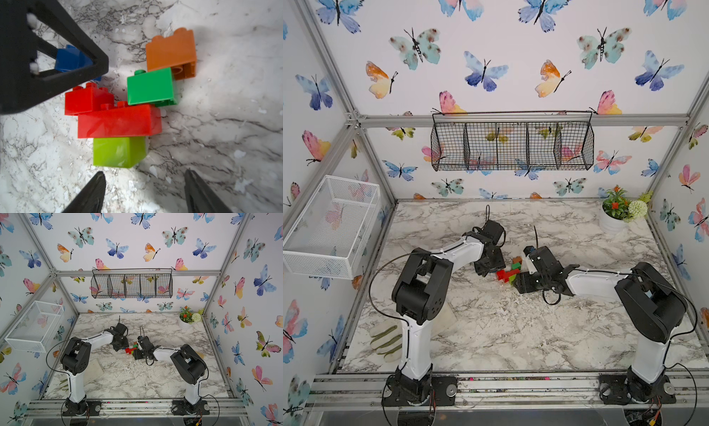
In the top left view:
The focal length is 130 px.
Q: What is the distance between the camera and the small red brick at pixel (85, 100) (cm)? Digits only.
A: 9.9
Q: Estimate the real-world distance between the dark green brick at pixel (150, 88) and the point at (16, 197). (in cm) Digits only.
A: 24.1
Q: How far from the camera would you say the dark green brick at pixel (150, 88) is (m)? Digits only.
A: 0.084
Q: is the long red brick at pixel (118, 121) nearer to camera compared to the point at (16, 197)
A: yes
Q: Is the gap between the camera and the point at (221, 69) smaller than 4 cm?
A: no
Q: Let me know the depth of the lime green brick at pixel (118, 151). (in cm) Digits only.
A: 8.9
